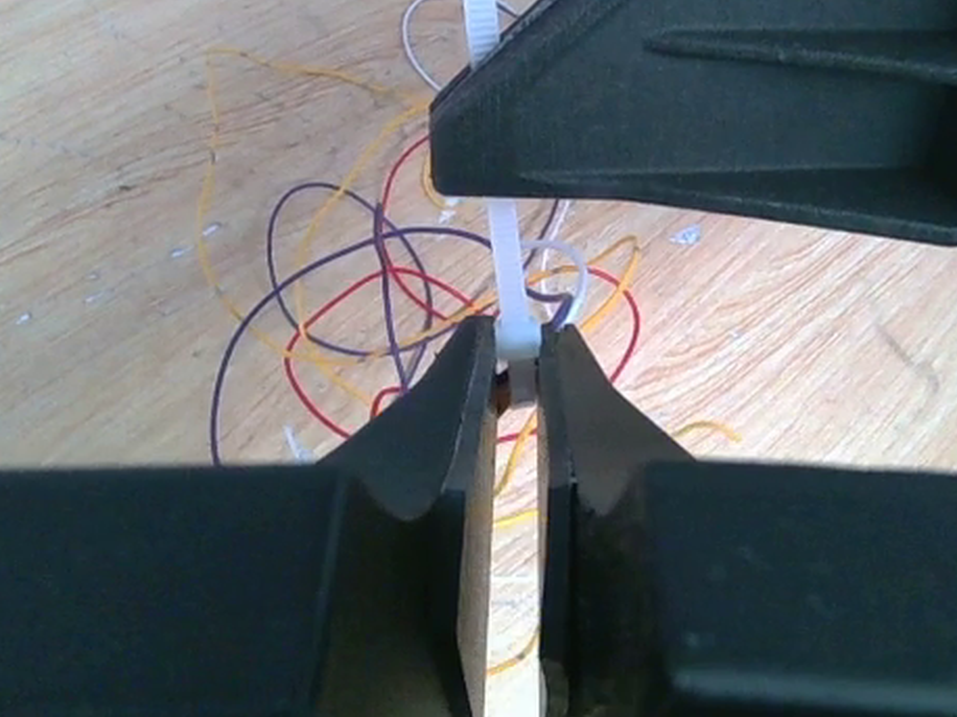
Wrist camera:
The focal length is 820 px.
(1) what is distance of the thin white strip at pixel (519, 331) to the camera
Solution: ~13.4 centimeters.
